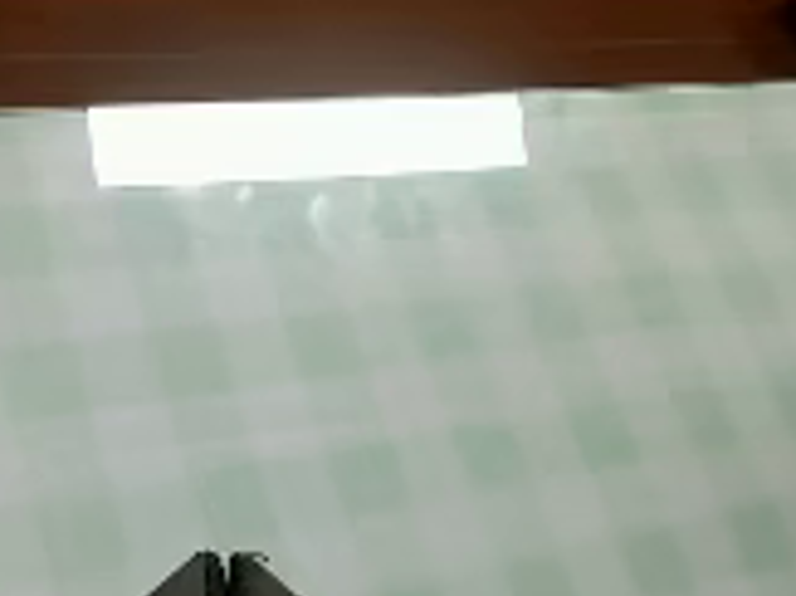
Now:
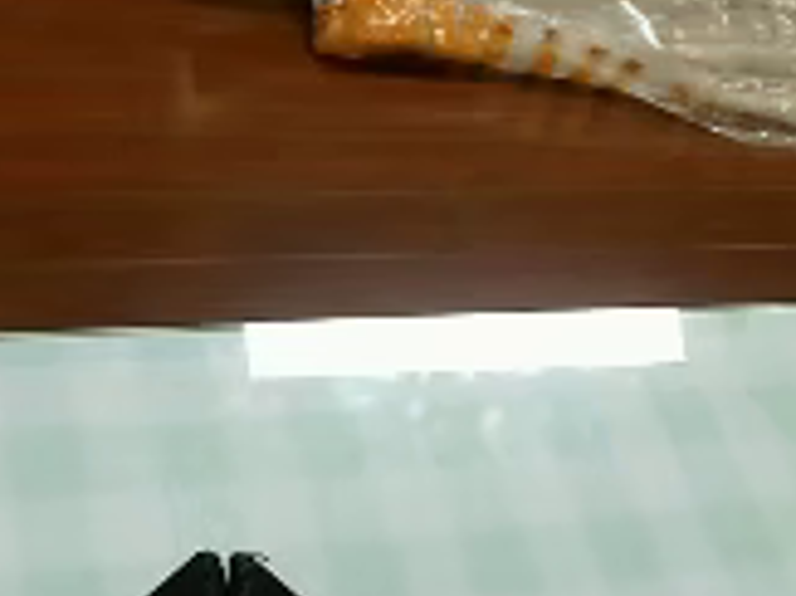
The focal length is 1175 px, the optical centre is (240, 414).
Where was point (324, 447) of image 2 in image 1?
[151, 235]
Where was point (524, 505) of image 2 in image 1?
[352, 293]
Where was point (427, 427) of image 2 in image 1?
[256, 215]
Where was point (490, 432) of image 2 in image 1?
[320, 220]
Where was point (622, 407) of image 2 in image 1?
[451, 197]
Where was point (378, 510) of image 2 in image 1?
[206, 299]
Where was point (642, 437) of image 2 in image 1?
[469, 226]
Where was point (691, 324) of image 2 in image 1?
[521, 114]
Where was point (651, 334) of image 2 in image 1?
[482, 123]
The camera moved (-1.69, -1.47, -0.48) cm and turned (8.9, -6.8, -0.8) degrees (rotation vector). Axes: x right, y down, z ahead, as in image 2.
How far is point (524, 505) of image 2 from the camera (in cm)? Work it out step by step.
Same point in image 1: (352, 293)
Lens distortion: small
With the camera's turn undone = (352, 293) rotated by (-8.9, 6.8, 0.8) degrees = (495, 478)
Parallax in x = 495 - 524 = -29 px
Pixels from centre = 495 - 240 = 255 px
Depth = (focal length * move right - pixels from centre * move ahead) / parallax = (1175 * (-1.69) - 255 * (-0.48)) / (-29) = (-1985.75 - (-122.4)) / (-29) = -1863.35 / (-29) = 64.3 cm
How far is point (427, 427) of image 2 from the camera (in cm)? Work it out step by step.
Same point in image 1: (256, 215)
Lens distortion: small
With the camera's turn undone = (256, 215) rotated by (-8.9, 6.8, 0.8) degrees = (397, 400)
Parallax in x = 397 - 427 = -30 px
Pixels from centre = 397 - 240 = 157 px
Depth = (focal length * move right - pixels from centre * move ahead) / parallax = (1175 * (-1.69) - 157 * (-0.48)) / (-30) = (-1985.75 - (-75.36)) / (-30) = -1910.39 / (-30) = 63.7 cm
